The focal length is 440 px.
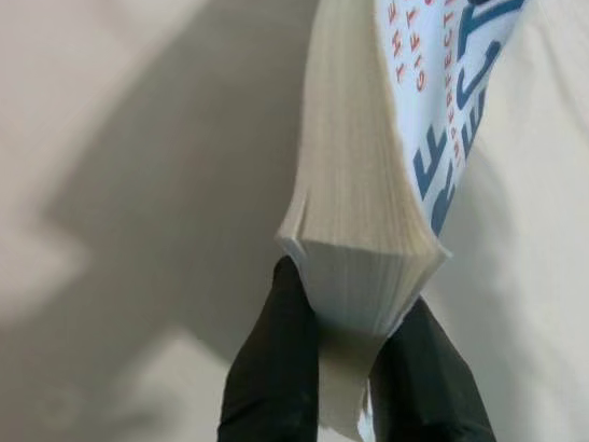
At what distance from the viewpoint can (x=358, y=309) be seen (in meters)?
0.071

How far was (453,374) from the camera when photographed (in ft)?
0.213

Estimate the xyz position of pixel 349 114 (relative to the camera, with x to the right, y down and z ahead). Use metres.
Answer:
(0.009, -0.018, 0.075)

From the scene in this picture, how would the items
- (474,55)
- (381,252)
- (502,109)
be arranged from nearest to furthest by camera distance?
(381,252) < (474,55) < (502,109)

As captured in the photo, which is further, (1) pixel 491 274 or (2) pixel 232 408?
(1) pixel 491 274

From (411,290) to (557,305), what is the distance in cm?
21.2

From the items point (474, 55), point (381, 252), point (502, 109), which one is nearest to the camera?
point (381, 252)

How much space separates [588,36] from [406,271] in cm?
32.9

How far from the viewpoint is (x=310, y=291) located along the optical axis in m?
0.073

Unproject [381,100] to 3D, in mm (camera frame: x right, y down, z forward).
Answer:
(15, -20, 74)

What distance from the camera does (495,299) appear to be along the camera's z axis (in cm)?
21.4

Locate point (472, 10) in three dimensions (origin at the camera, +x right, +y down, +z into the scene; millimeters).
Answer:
(65, -77, 158)

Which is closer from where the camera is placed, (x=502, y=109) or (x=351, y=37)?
(x=351, y=37)

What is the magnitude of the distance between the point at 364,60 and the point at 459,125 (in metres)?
0.137

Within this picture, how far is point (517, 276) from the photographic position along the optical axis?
22.3 centimetres

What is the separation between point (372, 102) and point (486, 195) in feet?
0.552

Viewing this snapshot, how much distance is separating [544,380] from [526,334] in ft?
0.085

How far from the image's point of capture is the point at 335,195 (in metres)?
0.069

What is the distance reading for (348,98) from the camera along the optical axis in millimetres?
77

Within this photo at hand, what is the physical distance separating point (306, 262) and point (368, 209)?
1.3 centimetres

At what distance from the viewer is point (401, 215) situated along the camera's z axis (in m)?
0.064

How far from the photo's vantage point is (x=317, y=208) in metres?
0.069

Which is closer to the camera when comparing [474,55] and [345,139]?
[345,139]
